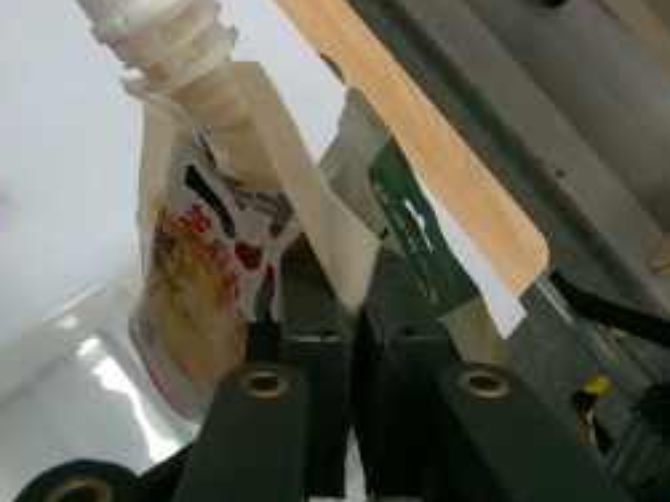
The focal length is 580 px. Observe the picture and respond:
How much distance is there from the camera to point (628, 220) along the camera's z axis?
1546 mm

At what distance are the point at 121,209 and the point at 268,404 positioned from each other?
0.311m

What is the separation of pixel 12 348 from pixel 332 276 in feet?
0.878

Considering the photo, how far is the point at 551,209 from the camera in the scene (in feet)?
4.726

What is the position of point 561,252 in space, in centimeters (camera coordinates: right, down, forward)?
(52.6, 0.3, 140.3)

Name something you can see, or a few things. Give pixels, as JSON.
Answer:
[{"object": "spouted pouch", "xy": [209, 265]}]

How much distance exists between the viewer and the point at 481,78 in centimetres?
151.6

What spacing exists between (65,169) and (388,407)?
32.3cm

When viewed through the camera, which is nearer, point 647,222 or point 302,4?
point 302,4

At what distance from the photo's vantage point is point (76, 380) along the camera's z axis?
30.2cm

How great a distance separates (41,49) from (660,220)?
5.316 ft

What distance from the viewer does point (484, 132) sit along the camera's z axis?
1.445 m

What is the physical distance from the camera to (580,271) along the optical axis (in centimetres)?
140.8

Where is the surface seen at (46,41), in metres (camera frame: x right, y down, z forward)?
(-0.191, -0.139, 0.368)

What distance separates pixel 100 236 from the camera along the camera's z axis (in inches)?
13.26

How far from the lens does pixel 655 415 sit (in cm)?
130.8

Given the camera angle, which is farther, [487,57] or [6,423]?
[487,57]

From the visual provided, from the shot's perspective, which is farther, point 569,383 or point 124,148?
point 569,383
